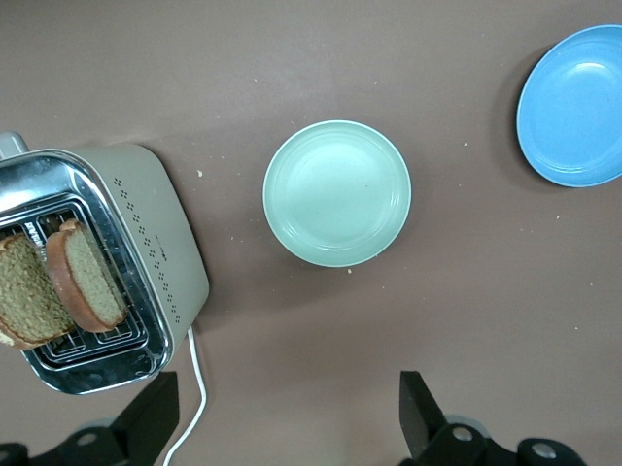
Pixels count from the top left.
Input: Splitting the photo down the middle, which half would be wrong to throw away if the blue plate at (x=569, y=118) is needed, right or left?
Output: Right
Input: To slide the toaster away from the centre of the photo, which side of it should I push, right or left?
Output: Right
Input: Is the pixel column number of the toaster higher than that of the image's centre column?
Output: No
